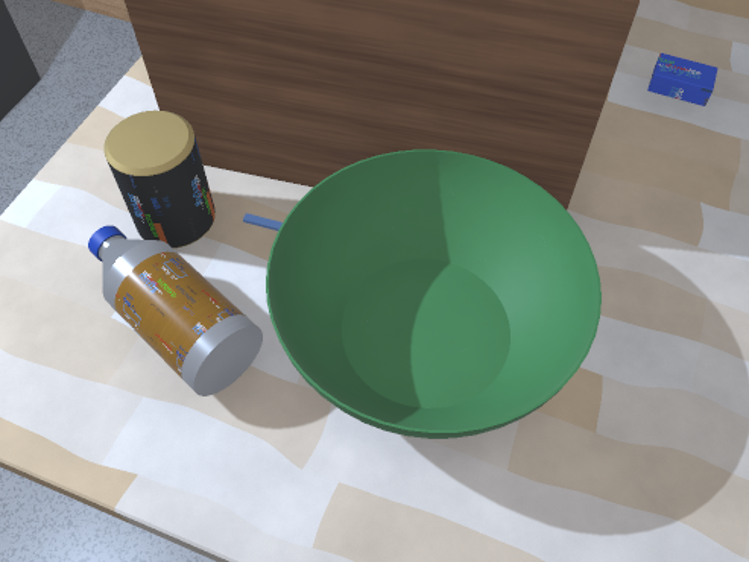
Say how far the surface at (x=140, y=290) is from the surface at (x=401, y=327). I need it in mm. 216 millimetres
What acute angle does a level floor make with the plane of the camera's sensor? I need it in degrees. 33 degrees
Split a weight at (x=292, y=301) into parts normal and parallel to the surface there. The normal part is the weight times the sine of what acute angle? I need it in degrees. 30 degrees
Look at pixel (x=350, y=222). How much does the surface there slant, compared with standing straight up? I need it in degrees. 33 degrees
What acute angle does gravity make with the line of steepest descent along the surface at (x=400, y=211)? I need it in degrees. 36 degrees
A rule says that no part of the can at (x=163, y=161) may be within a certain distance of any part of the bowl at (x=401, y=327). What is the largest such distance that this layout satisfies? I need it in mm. 97 millimetres
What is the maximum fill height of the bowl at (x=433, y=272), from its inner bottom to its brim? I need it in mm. 88 millimetres
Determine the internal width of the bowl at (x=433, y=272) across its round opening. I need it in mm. 249 millimetres
